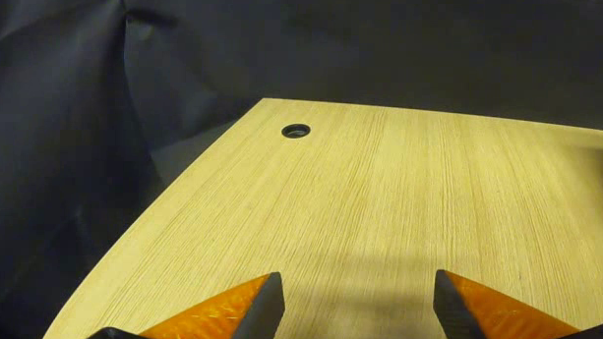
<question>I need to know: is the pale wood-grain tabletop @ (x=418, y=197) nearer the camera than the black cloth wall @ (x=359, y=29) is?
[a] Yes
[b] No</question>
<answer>a</answer>
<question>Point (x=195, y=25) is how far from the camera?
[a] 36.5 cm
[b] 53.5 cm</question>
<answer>b</answer>
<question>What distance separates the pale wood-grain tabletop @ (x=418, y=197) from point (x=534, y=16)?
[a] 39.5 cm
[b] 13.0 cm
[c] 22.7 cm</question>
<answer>a</answer>
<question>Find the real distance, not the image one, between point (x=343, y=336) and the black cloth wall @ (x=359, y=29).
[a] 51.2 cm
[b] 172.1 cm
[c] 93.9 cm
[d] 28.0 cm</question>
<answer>a</answer>
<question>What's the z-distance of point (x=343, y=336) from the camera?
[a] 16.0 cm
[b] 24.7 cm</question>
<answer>b</answer>
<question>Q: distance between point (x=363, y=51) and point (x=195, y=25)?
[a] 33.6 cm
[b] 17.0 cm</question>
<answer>a</answer>
